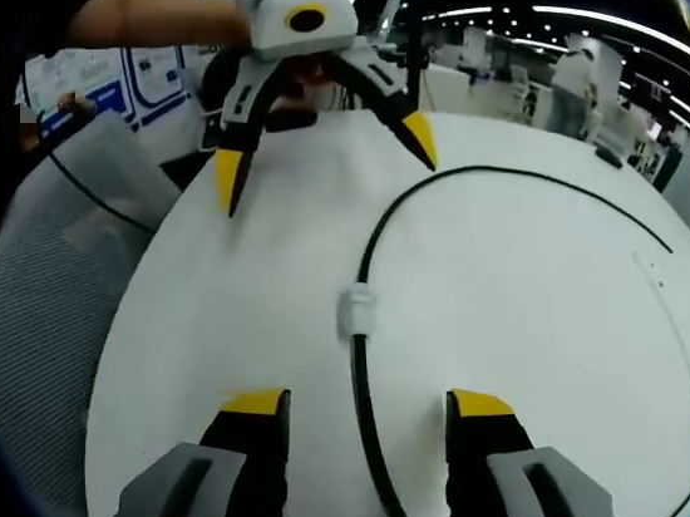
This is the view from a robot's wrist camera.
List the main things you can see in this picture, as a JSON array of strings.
["white table", "black cable", "pale fitting on the cable", "gripper fingers with yellow tips", "second gripper with yellow tips", "grey mesh chair", "person's arm", "person in the background", "ceiling lights"]

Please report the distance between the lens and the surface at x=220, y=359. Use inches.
5.6 inches.

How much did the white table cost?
The photo can't show what the table cost, so I can't tell.

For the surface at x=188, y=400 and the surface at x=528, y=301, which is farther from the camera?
The surface at x=528, y=301.

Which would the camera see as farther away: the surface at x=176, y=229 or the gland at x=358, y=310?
The surface at x=176, y=229.

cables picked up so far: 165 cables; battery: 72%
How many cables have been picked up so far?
165 cables have been picked up so far.

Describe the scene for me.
A black cable with a pale fitting on it curves across a white table, between the yellow-tipped fingers of the gripper nearest the camera. Another gripper with yellow tips is at the far side of the table, with someone's arm beside it. Behind is a large indoor space with a dark ceiling, strip lights and a person standing in the distance.

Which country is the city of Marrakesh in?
Morocco

